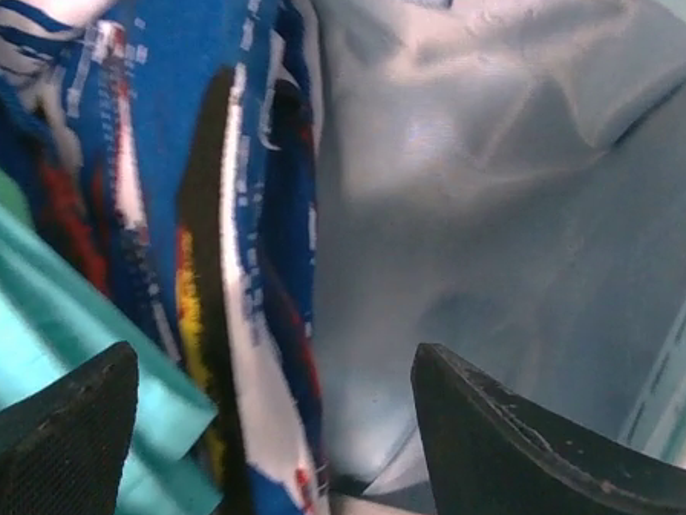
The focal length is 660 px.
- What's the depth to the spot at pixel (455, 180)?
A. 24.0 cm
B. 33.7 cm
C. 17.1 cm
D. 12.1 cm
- A.
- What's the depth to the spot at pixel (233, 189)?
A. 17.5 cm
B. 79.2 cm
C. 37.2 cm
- A.
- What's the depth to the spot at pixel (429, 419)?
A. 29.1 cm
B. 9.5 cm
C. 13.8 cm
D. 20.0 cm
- C.
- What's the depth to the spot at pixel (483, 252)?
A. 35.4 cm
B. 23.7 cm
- B.
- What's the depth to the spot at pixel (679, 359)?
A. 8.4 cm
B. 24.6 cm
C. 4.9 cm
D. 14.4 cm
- D.
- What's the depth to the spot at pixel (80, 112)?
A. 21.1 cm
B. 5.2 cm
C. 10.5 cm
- A.
